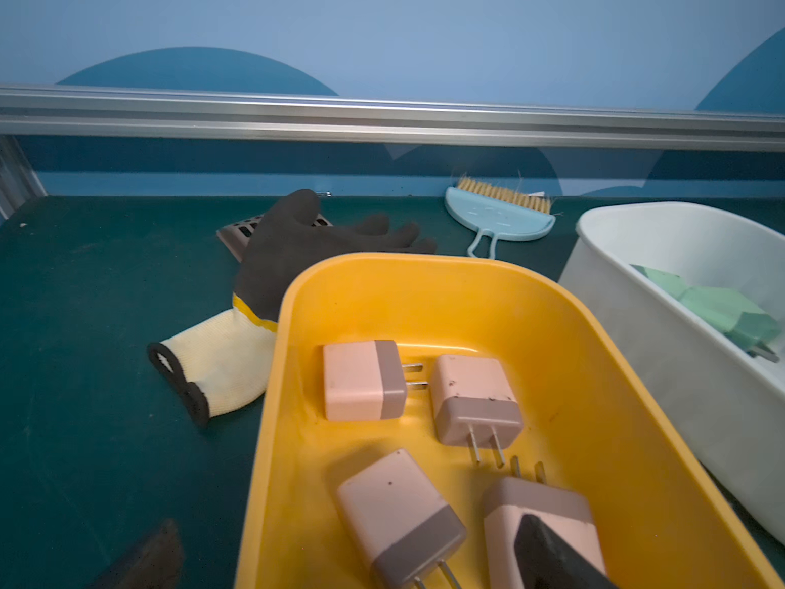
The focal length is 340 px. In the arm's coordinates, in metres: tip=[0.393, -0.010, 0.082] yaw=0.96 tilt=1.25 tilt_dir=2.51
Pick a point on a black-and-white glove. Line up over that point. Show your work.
Black-and-white glove: at (287, 252)
Spot straight below the gripper: (338, 574)
Gap right in the picture ≈ -0.042 m
Gap up in the picture ≈ 0.180 m
Picture right, in the arm's axes = (cos(yaw), sin(yaw)) = (cos(0.96), sin(0.96)) = (0.574, 0.819)
Picture up, in the arm's axes = (-sin(yaw), cos(yaw)) = (-0.819, 0.574)
Move = gap right × picture right + gap up × picture up = -0.042 × (0.574, 0.819) + 0.180 × (-0.819, 0.574) = (-0.172, 0.069) m
Target = tip + move = (0.393, -0.010) + (-0.172, 0.069) = (0.221, 0.059) m
Distance to move = √((-0.172)² + 0.069²) = 0.185 m
Lined up already (within 0.02 m)? 0.185 ≥ 0.02, so no
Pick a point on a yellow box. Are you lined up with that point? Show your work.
Yellow box: at (392, 260)
Spot straight below the gripper: (338, 574)
Gap right in the picture ≈ 0.027 m
Gap up in the picture ≈ 0.134 m
Picture right, in the arm's axes = (cos(yaw), sin(yaw)) = (cos(0.96), sin(0.96)) = (0.574, 0.819)
Picture up, in the arm's axes = (-sin(yaw), cos(yaw)) = (-0.819, 0.574)
Move = gap right × picture right + gap up × picture up = 0.027 × (0.574, 0.819) + 0.134 × (-0.819, 0.574) = (-0.094, 0.099) m
Target = tip + move = (0.393, -0.010) + (-0.094, 0.099) = (0.299, 0.089) m
Distance to move = √((-0.094)² + 0.099²) = 0.137 m
Lined up (within 0.02 m)? 0.137 ≥ 0.02, so no
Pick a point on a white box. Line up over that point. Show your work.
White box: at (655, 367)
Spot straight below the gripper: (338, 574)
Gap right in the picture ≈ 0.183 m
Gap up in the picture ≈ 0.091 m
Picture right, in the arm's axes = (cos(yaw), sin(yaw)) = (cos(0.96), sin(0.96)) = (0.574, 0.819)
Picture up, in the arm's axes = (-sin(yaw), cos(yaw)) = (-0.819, 0.574)
Move = gap right × picture right + gap up × picture up = 0.183 × (0.574, 0.819) + 0.091 × (-0.819, 0.574) = (0.031, 0.202) m
Target = tip + move = (0.393, -0.010) + (0.031, 0.202) = (0.424, 0.192) m
Distance to move = √(0.031² + 0.202²) = 0.204 m
Lined up already (within 0.02 m)? 0.204 ≥ 0.02, so no
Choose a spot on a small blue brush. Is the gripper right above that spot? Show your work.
Small blue brush: at (497, 215)
Spot straight below the gripper: (338, 574)
Gap right in the picture ≈ 0.166 m
Gap up in the picture ≈ 0.300 m
Picture right, in the arm's axes = (cos(yaw), sin(yaw)) = (cos(0.96), sin(0.96)) = (0.574, 0.819)
Picture up, in the arm's axes = (-sin(yaw), cos(yaw)) = (-0.819, 0.574)
Move = gap right × picture right + gap up × picture up = 0.166 × (0.574, 0.819) + 0.300 × (-0.819, 0.574) = (-0.150, 0.308) m
Target = tip + move = (0.393, -0.010) + (-0.150, 0.308) = (0.243, 0.298) m
Distance to move = √((-0.150)² + 0.308²) = 0.343 m
Lined up (within 0.02 m)? 0.343 ≥ 0.02, so no
